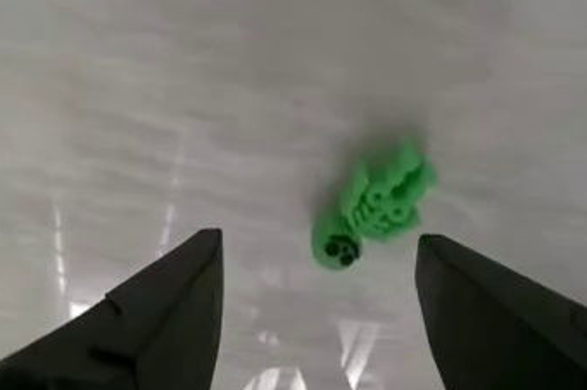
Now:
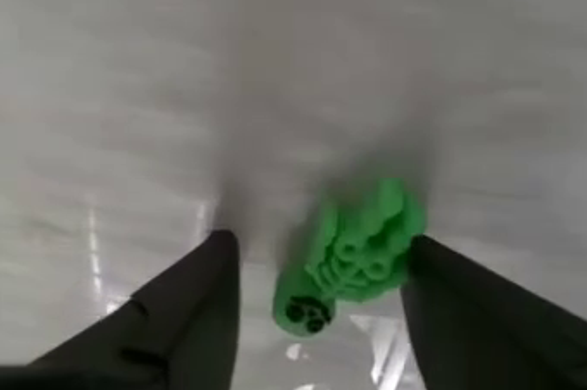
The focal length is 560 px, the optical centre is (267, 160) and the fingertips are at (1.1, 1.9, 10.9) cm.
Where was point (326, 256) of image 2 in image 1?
[359, 202]
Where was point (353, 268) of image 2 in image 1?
[379, 212]
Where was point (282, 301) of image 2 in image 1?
[321, 240]
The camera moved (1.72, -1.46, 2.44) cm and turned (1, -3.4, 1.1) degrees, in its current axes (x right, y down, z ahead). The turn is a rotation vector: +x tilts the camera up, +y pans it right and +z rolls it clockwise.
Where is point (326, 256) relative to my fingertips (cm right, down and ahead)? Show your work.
Match in image 1: (359, 202)
Lens distortion: small
With the camera's turn undone = (359, 202) rotated by (-1, 3.4, -1.1) degrees = (395, 210)
Parallax in x = 395 - 326 = 69 px
Pixels from centre = 395 - 267 = 128 px
Depth = (focal length * move right - pixels from centre * move ahead) / parallax = (560 * 1.72 - 128 * 2.44) / 69 = (963.2 - 312.32) / 69 = 650.88 / 69 = 9.4 cm
Right of the camera = (x - centre x) * depth / focal length = (326 - 267) * 9.4 / 560 = 1.0 cm
Down from the camera = (y - centre y) * depth / focal length = (256 - 160) * 9.4 / 560 = 1.6 cm
From the fingertips = (right, down, depth) - fingertips = (1.0, 1.6, 9.4) - (1.1, 1.9, 10.9) = (-0.1, -0.3, -1.5) cm
Between the fingers? yes
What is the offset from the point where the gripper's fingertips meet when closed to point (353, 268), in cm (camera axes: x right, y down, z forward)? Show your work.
Match in image 1: (379, 212)
Lens distortion: small
With the camera's turn undone = (379, 212) rotated by (-1, 3.4, -1.1) degrees = (415, 220)
Parallax in x = 415 - 353 = 62 px
Pixels from centre = 415 - 267 = 148 px
Depth = (focal length * move right - pixels from centre * move ahead) / parallax = (560 * 1.72 - 148 * 2.44) / 62 = (963.2 - 361.12) / 62 = 602.08 / 62 = 9.7 cm
Right of the camera = (x - centre x) * depth / focal length = (353 - 267) * 9.7 / 560 = 1.5 cm
Down from the camera = (y - centre y) * depth / focal length = (268 - 160) * 9.7 / 560 = 1.9 cm
From the fingertips = (right, down, depth) - fingertips = (1.5, 1.9, 9.7) - (1.1, 1.9, 10.9) = (0.4, 0.0, -1.2) cm
Between the fingers? yes
